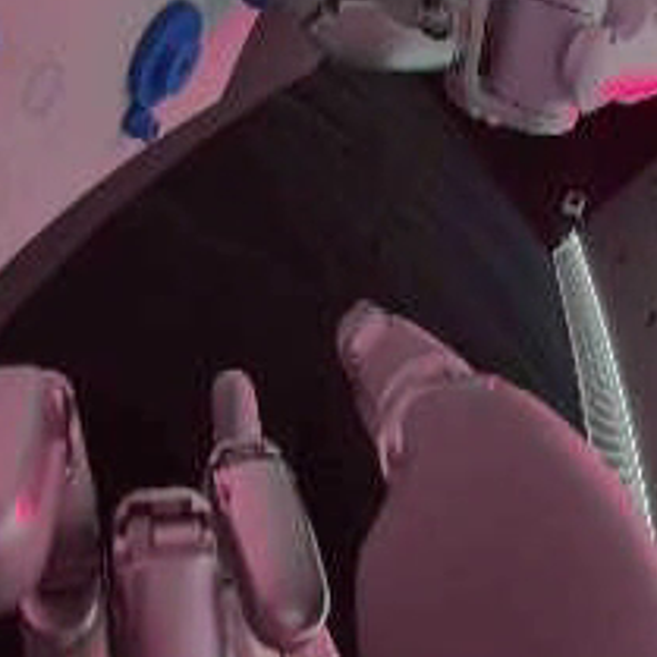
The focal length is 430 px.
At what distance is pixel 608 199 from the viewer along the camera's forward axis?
2589mm

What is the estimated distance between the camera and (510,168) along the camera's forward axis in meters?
2.688

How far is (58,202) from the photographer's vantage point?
245 millimetres

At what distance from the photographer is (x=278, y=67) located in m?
0.552

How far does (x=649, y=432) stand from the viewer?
1500mm

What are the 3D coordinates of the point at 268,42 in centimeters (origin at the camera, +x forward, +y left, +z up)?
(45.6, 6.8, 26.2)

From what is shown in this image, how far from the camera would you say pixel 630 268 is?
2114 millimetres

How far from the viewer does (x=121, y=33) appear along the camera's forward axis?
0.682ft

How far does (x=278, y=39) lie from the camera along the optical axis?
479 millimetres

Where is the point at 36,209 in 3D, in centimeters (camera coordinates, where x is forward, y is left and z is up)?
(22.3, 17.3, 6.5)

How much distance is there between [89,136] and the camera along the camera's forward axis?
0.241m

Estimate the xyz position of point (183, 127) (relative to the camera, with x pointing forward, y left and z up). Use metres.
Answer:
(0.392, 0.137, 0.159)
